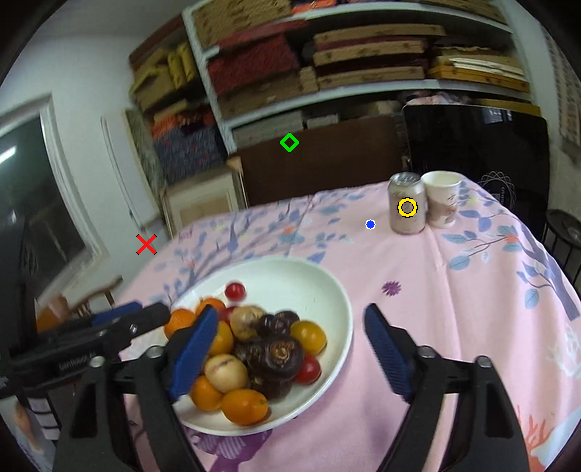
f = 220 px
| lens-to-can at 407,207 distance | 315 millimeters. |
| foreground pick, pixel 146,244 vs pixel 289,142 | Pixel 289,142. |
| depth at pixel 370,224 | 397 millimeters. |
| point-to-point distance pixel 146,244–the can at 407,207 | 1495 millimeters. |
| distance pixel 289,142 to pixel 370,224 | 811 millimeters. |
